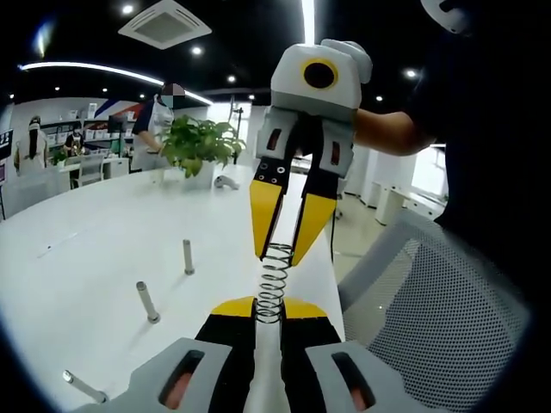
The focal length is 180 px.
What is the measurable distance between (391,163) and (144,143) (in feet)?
15.851

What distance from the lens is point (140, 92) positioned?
3.293 m

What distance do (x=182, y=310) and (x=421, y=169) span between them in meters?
5.055

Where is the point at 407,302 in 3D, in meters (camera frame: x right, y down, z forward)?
(0.171, 0.112, 0.162)

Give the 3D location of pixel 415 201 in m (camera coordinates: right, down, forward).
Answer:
(2.168, -0.179, 2.129)

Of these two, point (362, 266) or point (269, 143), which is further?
point (362, 266)

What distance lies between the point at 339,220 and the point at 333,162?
3298mm

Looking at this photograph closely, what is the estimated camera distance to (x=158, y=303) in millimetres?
181

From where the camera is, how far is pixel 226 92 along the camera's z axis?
409.8 centimetres

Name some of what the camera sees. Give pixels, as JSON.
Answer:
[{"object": "coil", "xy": [274, 279]}]

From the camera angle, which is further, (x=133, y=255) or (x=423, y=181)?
(x=423, y=181)

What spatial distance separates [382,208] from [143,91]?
6.845 m

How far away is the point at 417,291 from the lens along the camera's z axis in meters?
0.154

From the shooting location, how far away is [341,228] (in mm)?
2834

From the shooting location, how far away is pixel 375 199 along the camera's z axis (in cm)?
406.4

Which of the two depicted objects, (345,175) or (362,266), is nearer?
(345,175)

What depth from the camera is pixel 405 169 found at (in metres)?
3.567

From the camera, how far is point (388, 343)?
5.56 inches
